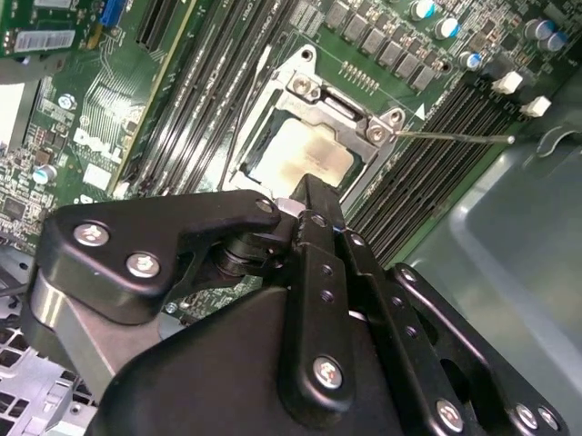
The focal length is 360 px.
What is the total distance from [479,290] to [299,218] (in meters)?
0.11

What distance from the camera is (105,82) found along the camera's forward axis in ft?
0.60

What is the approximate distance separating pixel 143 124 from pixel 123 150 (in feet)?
0.15

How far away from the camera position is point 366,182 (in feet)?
0.68

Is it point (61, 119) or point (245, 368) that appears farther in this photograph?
point (61, 119)

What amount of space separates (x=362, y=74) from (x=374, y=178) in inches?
2.25

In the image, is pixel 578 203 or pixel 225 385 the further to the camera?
pixel 578 203

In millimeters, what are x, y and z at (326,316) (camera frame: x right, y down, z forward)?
(8, 21, 76)

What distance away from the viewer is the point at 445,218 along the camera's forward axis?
0.717 ft

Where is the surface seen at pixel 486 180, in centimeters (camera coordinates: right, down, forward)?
(11.4, -2.1, 20.7)

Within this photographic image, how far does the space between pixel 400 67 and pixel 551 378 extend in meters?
0.14

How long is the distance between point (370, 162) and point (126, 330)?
0.16 m

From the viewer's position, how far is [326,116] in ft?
0.60

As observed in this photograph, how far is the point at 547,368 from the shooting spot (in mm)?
130

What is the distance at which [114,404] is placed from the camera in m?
0.05

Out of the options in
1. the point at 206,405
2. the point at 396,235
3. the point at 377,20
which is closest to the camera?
the point at 206,405

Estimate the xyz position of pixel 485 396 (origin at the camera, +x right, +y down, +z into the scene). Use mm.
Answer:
(48, 44, 88)

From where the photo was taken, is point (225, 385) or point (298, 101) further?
point (298, 101)

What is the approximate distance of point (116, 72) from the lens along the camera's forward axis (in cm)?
18.0

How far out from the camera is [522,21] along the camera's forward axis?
0.17 m

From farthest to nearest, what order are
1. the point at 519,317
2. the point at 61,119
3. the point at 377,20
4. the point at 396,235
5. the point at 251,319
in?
the point at 396,235 → the point at 61,119 → the point at 377,20 → the point at 519,317 → the point at 251,319

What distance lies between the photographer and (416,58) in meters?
0.17

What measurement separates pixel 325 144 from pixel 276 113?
0.03 m
